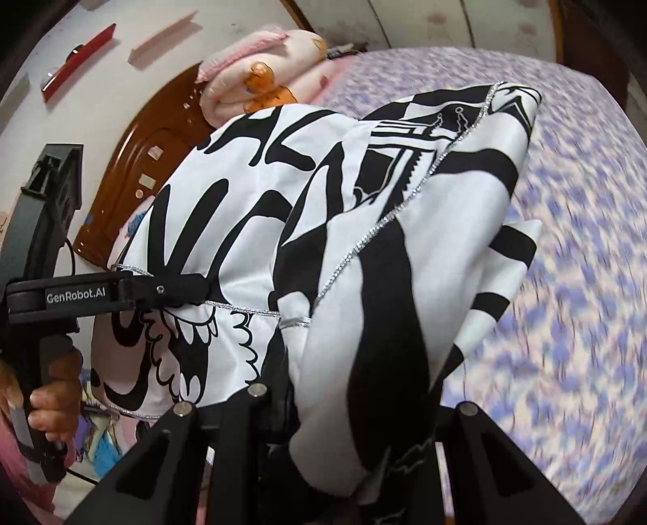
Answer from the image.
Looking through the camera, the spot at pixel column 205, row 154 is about 0.18 m away.
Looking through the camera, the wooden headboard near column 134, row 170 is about 0.85 m away.
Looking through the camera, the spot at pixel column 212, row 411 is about 0.07 m away.
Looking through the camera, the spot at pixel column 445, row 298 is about 0.06 m away.
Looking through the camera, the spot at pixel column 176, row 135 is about 0.95 m away.
